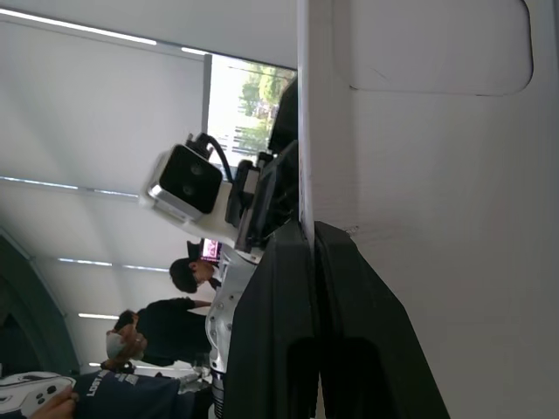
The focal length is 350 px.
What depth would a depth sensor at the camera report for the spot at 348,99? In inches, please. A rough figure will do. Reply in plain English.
The estimated depth of the spot at 348,99 from the camera is 5 inches.

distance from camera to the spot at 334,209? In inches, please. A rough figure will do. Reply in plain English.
In camera coordinates, the spot at 334,209 has a depth of 4 inches.

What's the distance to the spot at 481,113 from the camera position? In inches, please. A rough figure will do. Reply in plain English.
From the lens, the spot at 481,113 is about 5 inches away.

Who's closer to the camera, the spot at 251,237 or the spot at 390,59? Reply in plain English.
Comparing the spot at 251,237 with the spot at 390,59, the nearer to the camera is the spot at 390,59.

